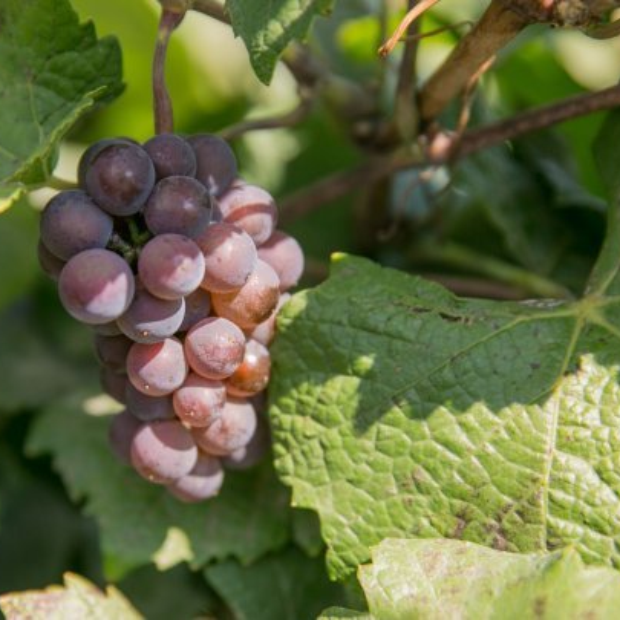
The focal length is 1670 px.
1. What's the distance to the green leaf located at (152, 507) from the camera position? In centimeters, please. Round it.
About 46 centimeters
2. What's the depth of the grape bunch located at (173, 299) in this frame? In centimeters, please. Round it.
About 39 centimeters
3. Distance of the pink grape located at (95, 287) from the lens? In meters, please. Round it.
About 0.38 meters
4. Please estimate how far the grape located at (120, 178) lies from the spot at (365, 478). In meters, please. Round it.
About 0.09 meters
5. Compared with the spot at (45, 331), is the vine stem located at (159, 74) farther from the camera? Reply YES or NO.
NO
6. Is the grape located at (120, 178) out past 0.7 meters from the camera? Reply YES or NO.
NO
